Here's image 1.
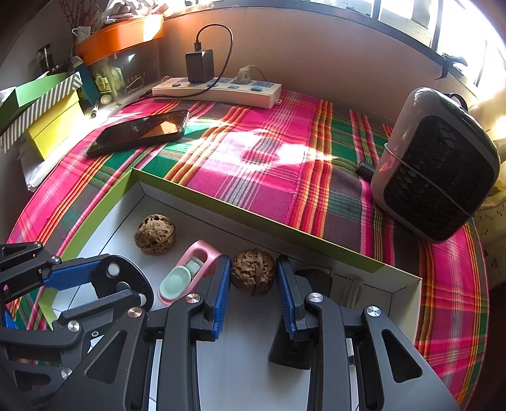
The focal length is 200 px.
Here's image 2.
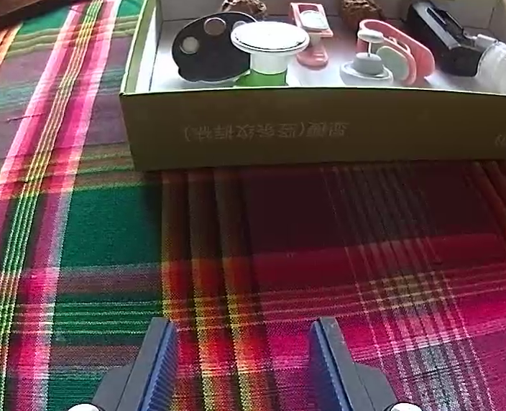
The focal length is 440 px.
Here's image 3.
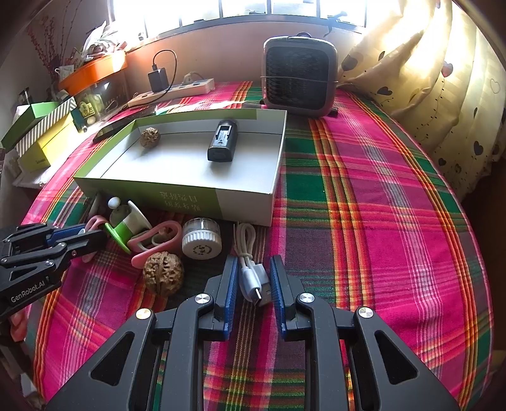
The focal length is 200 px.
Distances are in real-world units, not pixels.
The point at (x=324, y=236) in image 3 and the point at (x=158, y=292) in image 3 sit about 0.12 metres from each other.
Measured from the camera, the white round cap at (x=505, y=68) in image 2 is 0.20 metres away.
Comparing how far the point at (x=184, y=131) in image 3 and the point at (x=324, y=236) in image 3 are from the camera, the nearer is the point at (x=324, y=236) in image 3.
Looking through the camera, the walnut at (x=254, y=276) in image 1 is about 0.11 metres away.
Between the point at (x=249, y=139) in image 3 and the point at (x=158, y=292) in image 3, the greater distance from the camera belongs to the point at (x=249, y=139) in image 3.
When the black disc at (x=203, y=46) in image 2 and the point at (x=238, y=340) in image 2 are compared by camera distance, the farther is the black disc at (x=203, y=46) in image 2.
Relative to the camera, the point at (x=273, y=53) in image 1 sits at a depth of 0.32 metres.
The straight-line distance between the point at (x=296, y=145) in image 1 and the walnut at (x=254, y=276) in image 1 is 0.17 metres.
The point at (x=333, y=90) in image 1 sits 0.33 metres from the camera.
